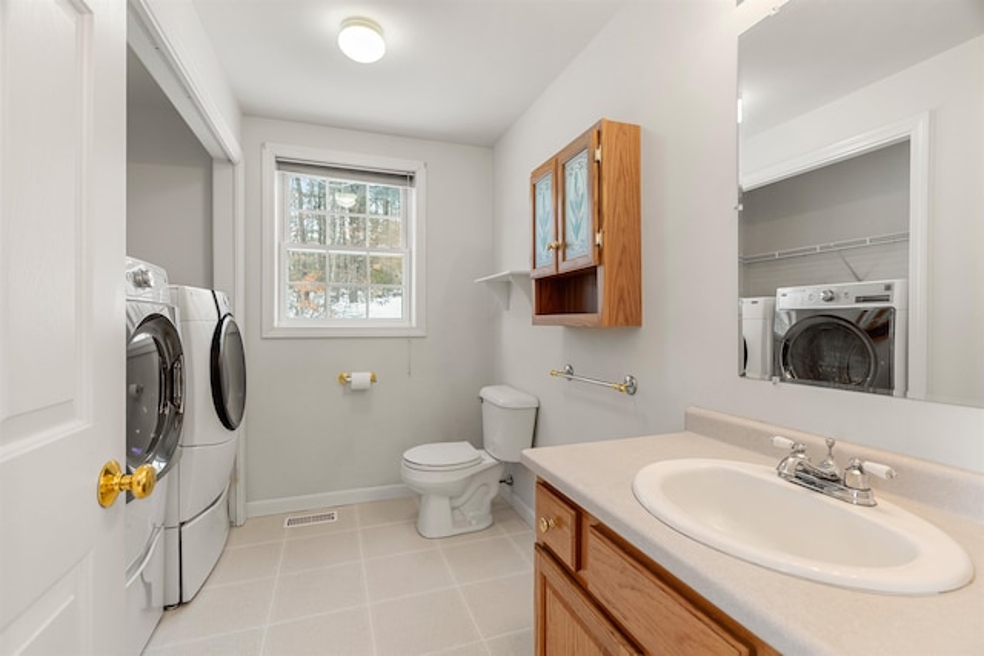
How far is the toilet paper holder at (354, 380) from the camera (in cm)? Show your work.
Edge pixels: (338, 380), (376, 378)
Physical span: about 23.8 cm
Span in pixels = sqrt((376 - 338)^2 + (380 - 378)^2) = 38 px
Focal length: about 440 px
Distance = focal length * physical span / span in pixels = 440 * 23.8 / 38 = 275.6 cm
